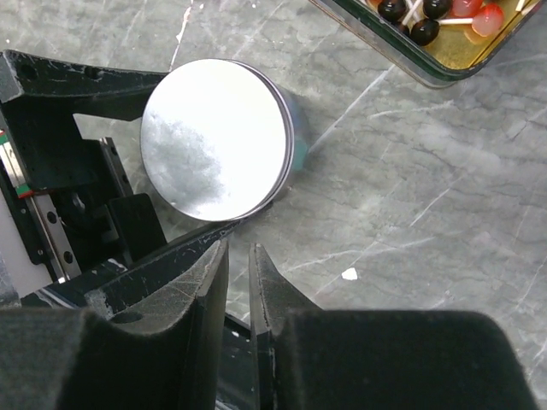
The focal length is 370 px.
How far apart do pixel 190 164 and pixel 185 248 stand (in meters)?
0.045

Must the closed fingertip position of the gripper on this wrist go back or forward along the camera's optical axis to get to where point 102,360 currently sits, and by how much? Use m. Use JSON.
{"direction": "back", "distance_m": 0.113}

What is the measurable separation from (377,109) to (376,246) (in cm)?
8.5

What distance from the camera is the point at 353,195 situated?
0.239 meters

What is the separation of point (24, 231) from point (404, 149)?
20.7 centimetres

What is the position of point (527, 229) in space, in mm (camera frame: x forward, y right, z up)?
(218, 144, -14)

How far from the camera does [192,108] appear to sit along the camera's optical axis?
0.185m

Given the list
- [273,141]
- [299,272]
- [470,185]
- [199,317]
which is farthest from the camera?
[299,272]

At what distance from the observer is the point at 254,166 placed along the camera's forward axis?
0.597 ft

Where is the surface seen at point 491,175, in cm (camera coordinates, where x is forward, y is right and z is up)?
(21.8, 12.3, 1.7)

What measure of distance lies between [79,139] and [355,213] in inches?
6.67

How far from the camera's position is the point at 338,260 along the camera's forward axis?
0.249 metres

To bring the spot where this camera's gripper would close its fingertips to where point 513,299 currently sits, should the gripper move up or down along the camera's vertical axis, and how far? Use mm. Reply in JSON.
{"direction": "down", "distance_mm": 38}

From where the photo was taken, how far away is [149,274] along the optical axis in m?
0.180

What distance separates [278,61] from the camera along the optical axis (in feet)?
0.773

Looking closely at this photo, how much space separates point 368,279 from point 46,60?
21.9 centimetres

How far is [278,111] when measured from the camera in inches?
6.85

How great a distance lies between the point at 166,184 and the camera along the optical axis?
0.198 metres

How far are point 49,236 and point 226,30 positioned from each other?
166 mm

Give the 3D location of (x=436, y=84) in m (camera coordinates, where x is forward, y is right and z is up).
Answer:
(0.213, 0.091, 0.068)

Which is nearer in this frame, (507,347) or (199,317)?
(507,347)

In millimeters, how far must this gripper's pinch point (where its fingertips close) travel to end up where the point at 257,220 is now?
110

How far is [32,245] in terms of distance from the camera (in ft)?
0.527

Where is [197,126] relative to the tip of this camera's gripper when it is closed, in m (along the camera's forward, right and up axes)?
(0.037, -0.024, 0.058)

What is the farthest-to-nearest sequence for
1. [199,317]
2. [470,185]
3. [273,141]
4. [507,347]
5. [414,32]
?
1. [470,185]
2. [414,32]
3. [273,141]
4. [199,317]
5. [507,347]

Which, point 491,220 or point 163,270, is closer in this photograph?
point 163,270

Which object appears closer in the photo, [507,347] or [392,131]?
[507,347]
